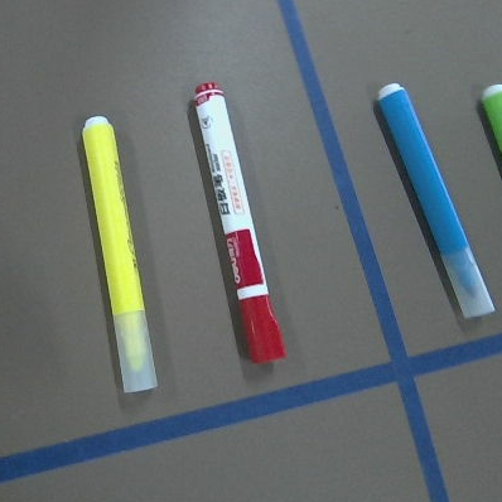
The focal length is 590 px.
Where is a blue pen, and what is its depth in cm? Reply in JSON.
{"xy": [473, 298], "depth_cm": 31.5}
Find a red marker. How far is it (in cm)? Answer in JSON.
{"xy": [265, 343], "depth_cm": 28.7}
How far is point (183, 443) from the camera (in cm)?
27.5
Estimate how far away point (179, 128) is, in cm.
31.4
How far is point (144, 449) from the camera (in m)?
0.27
